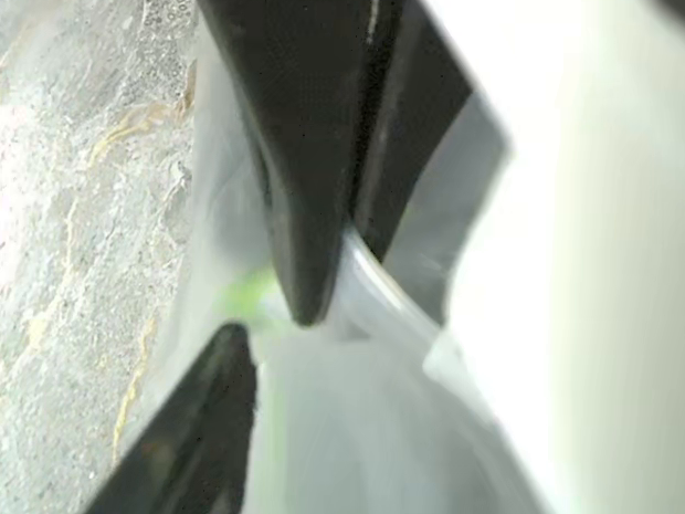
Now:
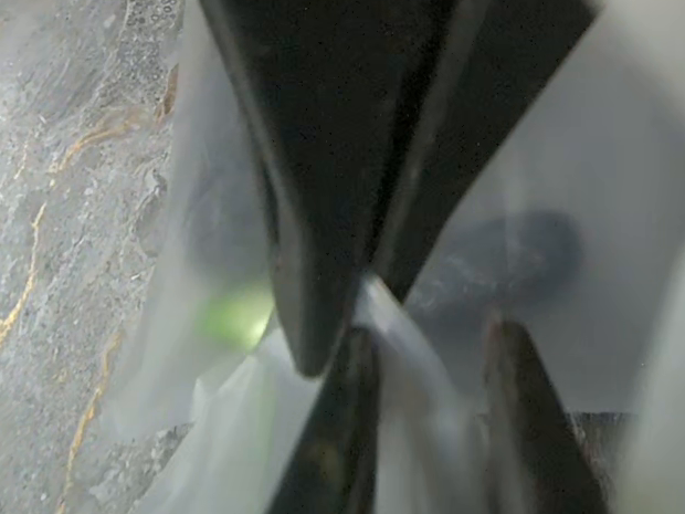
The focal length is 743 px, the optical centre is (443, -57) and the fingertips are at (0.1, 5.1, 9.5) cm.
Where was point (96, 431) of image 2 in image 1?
[138, 411]
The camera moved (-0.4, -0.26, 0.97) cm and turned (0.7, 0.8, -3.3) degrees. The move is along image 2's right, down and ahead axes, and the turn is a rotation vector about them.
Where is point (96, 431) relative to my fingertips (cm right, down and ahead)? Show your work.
Match in image 1: (138, 411)
Lens distortion: small
Corrected for the turn = (138, 411) rotated by (-0.7, -0.8, 3.3) degrees = (96, 408)
Disparity in y = 408 - 431 = -23 px
Pixels from centre = 408 - (-57) = 465 px
Depth = (focal length × move down - pixels from centre × move ahead) / disparity = (743 × (-0.26) - 465 × 0.97) / (-23) = (-193.18 - 451.05) / (-23) = -644.23 / (-23) = 28.0 cm
Right of the camera ≈ -13.1 cm
Down from the camera ≈ 17.2 cm
From the fingertips = (right, down, depth) - fingertips = (-13.1, 17.2, 28.0) - (0.1, 5.1, 9.5) = (-13.2, 12.1, 18.5) cm
Would closing now pinch that exact spot? no
